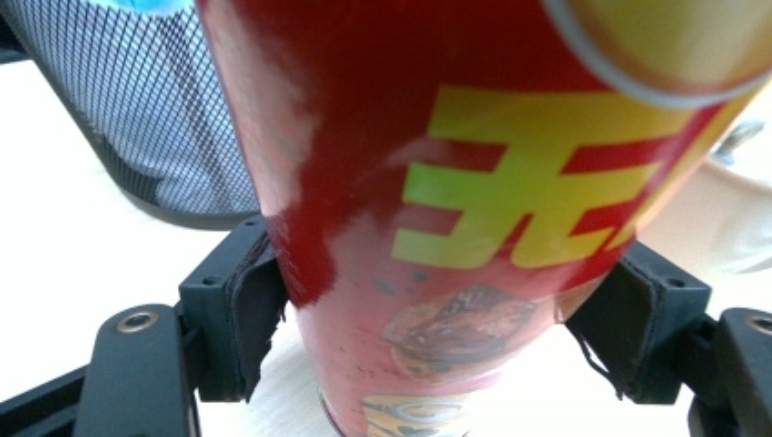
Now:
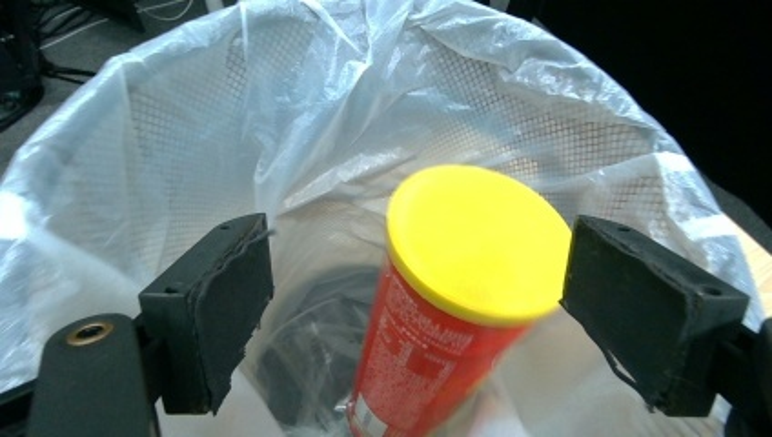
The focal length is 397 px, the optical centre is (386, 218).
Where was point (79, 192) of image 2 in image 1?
out of view
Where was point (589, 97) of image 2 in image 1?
out of view
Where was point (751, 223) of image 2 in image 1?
hidden
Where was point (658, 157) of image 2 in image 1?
out of view
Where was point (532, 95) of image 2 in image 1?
out of view
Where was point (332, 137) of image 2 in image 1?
out of view
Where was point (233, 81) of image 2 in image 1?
out of view
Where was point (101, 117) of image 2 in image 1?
out of view
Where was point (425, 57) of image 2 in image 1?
out of view
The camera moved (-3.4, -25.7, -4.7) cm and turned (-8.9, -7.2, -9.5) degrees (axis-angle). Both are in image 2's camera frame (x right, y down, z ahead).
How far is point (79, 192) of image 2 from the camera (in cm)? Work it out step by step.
In image 1: out of view, so can't triangulate
Depth by eye ≈ 13.0 cm
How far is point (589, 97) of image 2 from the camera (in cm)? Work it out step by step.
In image 1: out of view, so can't triangulate
Depth by eye ≈ 17.6 cm
